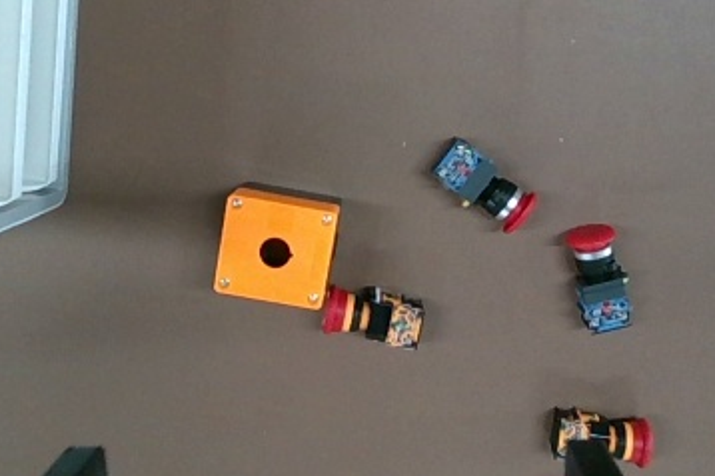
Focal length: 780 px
[INFO] width of the orange box in scene: 0.078 meters.
[INFO] the orange box range from camera: 0.543 meters.
